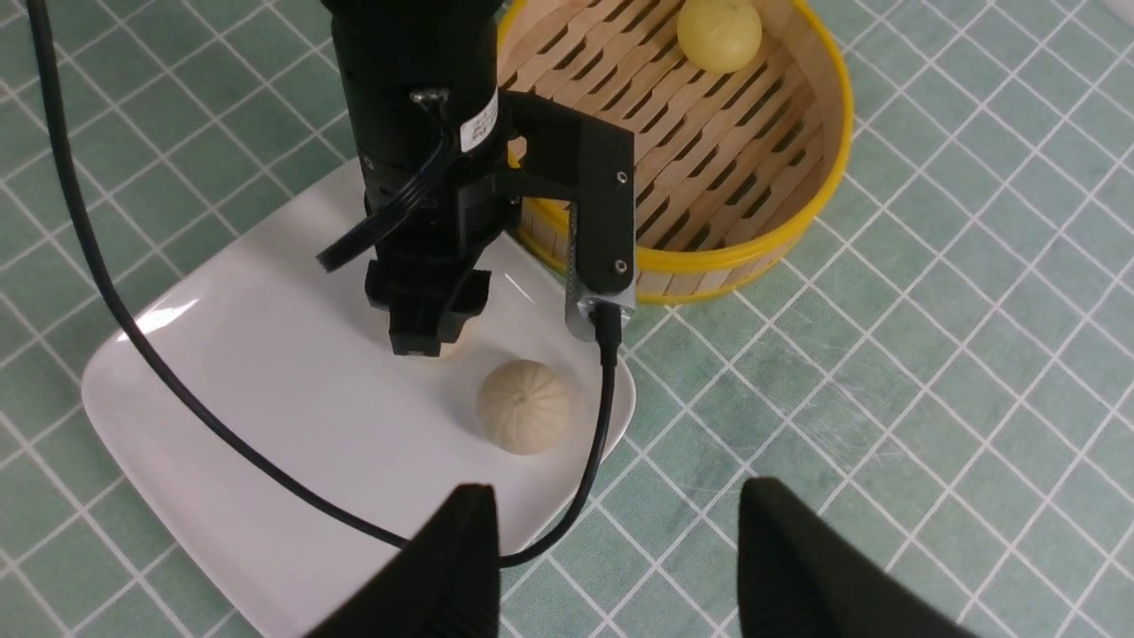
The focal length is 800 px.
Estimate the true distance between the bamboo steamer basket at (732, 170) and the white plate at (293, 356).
29.3cm
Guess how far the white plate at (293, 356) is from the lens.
47.2cm
